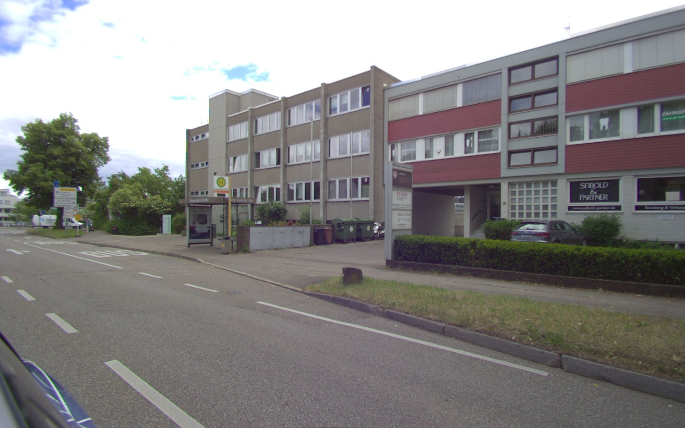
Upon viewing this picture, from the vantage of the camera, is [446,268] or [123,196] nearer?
[446,268]

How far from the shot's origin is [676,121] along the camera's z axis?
15816 mm

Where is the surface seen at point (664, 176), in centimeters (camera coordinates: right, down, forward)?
(1678, -181, 1824)

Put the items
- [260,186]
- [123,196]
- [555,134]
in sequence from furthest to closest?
[123,196], [260,186], [555,134]

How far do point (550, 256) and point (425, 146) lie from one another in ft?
53.5

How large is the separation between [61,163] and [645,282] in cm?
5649

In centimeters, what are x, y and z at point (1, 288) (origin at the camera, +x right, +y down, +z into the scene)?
(-689, 151, 730)

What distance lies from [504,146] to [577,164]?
3.67 m

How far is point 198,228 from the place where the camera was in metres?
19.1

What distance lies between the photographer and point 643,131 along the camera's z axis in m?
16.2

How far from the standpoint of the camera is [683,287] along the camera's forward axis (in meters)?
6.62

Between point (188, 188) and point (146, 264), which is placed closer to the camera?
point (146, 264)

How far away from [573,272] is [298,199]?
24.2 metres

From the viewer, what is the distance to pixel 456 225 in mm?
35019

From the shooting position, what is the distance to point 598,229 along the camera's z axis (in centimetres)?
1619

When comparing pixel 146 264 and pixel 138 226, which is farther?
pixel 138 226

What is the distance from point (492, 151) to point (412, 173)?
435 inches

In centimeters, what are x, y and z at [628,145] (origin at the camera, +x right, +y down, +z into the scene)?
(1348, -304, 1650)

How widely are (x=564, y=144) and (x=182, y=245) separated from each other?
20191 millimetres

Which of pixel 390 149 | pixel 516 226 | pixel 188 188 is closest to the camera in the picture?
pixel 516 226

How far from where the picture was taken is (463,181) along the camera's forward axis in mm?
22244

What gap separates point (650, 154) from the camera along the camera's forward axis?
16.0 meters

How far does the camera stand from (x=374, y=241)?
63.1 feet
